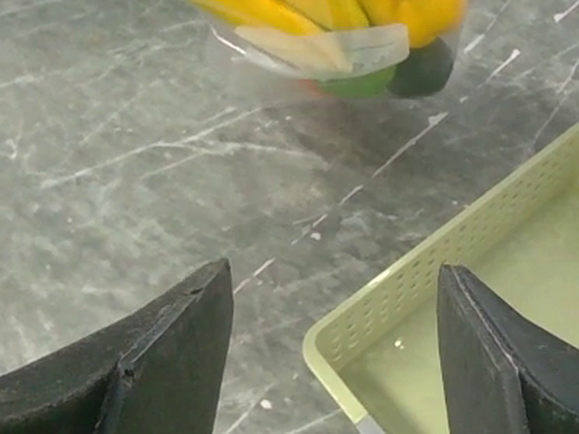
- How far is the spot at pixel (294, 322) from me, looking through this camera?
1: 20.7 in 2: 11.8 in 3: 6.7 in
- 1
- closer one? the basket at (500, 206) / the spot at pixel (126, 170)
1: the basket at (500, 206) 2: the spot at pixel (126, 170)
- 1
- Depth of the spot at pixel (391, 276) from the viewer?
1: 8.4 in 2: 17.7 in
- 2
